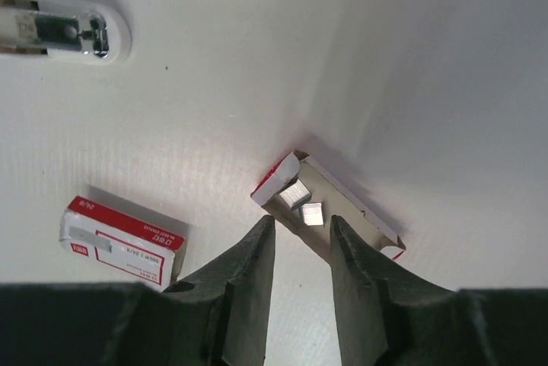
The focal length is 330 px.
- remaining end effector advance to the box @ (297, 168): 2.7 cm
